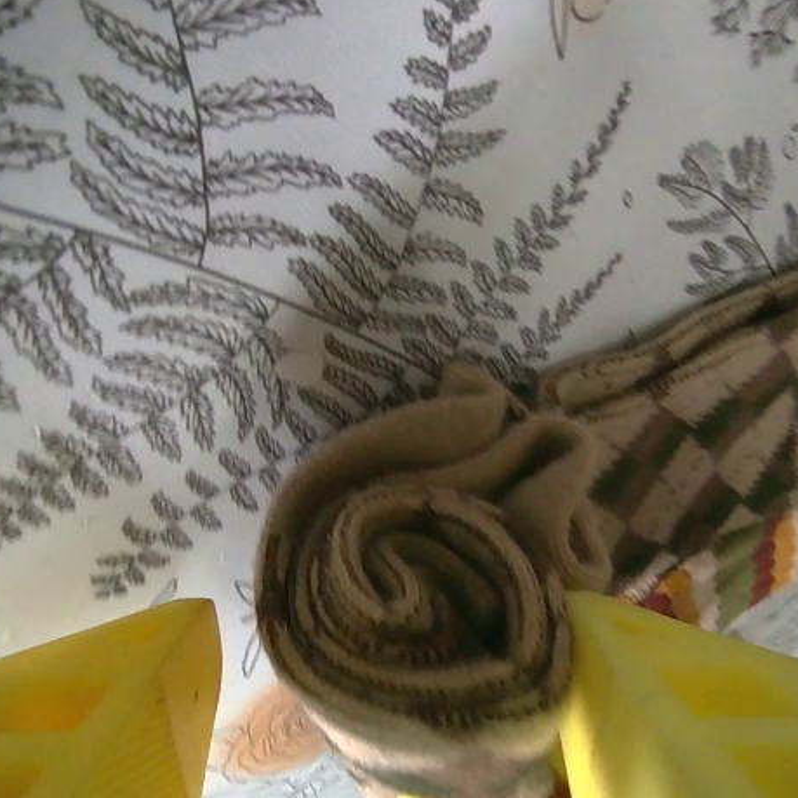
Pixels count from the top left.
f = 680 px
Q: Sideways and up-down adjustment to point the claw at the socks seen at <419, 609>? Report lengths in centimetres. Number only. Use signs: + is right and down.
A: +0.4, -0.9
